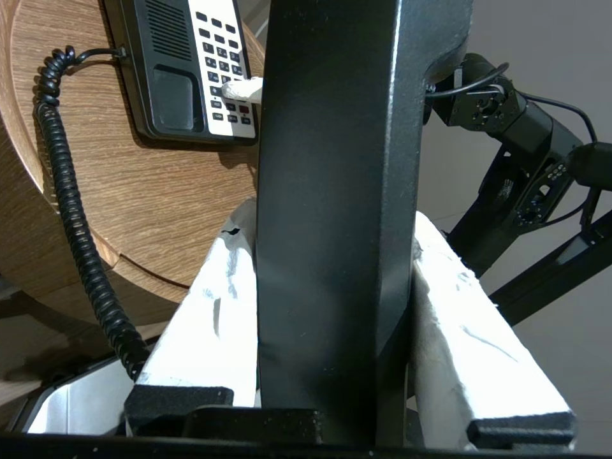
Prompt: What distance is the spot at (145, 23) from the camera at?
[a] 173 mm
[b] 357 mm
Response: b

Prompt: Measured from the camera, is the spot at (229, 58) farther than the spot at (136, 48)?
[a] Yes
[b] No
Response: a

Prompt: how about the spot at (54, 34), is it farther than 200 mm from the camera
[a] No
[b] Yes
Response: b

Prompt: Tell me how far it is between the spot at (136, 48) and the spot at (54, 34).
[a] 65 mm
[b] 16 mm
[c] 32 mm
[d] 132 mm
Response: a

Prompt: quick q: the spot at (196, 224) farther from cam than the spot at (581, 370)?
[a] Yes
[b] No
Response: b

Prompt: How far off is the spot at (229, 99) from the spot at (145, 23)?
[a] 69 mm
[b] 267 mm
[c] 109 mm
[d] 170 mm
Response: c

